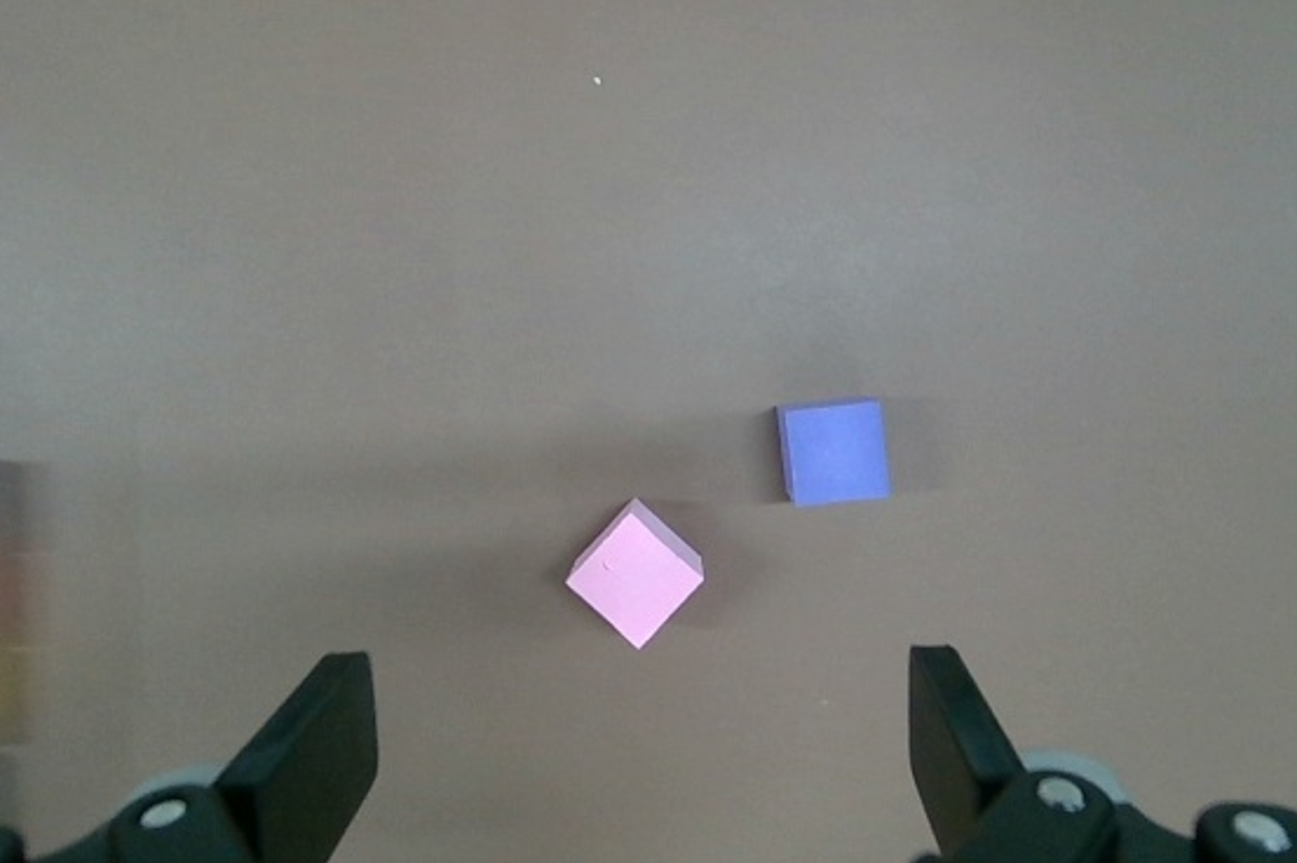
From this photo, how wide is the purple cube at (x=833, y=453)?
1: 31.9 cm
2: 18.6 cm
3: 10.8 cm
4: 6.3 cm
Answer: 4
